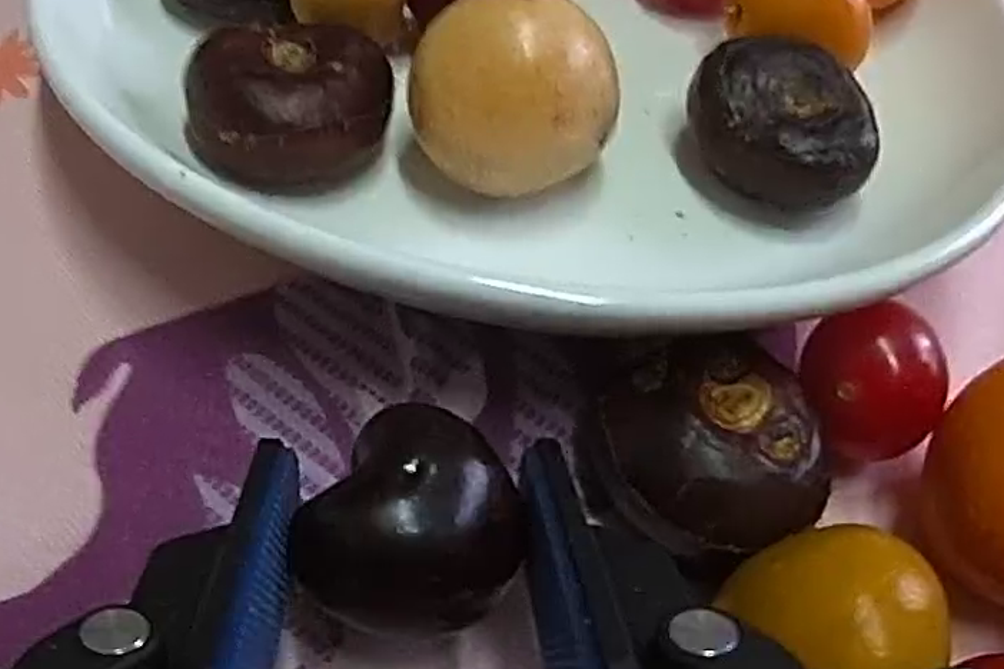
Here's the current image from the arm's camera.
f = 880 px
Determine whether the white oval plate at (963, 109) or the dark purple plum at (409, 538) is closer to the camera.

The dark purple plum.

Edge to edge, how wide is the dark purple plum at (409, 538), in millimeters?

Roughly 27 millimeters.

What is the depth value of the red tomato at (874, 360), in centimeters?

Roughly 13.2 centimeters.

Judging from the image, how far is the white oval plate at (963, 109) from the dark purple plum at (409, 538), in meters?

Roughly 0.171 meters.

